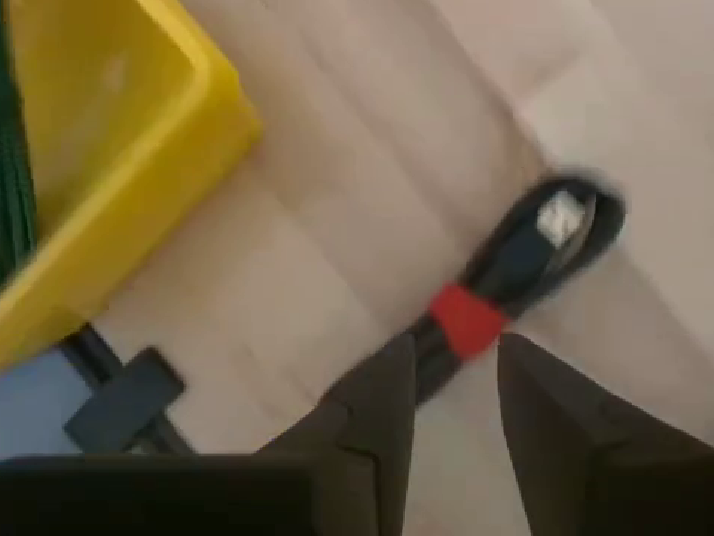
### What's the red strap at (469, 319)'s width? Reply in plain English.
The red strap at (469, 319) has a width of 0.018 m.

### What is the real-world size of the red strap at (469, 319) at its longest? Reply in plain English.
End to end, the red strap at (469, 319) spans about 0.026 m.

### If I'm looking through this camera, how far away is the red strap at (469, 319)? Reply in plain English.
Judging by eye, the red strap at (469, 319) is 0.169 m from the camera.

